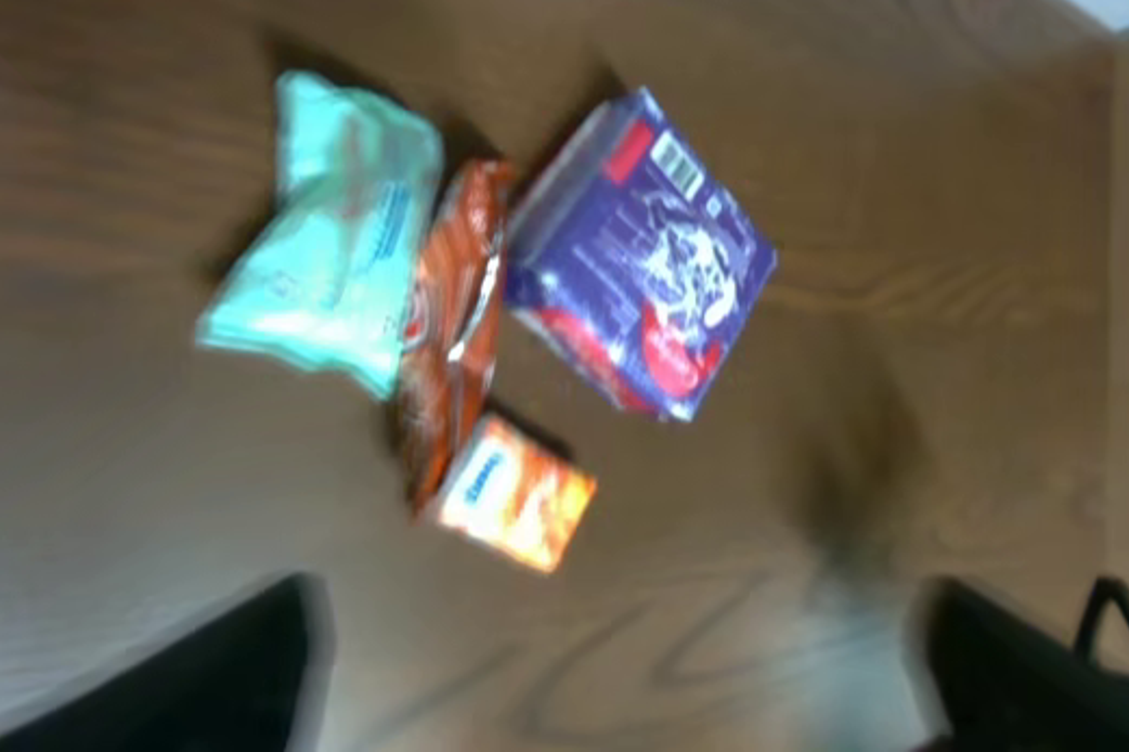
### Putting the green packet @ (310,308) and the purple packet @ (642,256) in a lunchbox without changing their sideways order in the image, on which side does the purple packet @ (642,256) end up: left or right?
right

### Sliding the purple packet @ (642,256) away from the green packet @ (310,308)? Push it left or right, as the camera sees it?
right

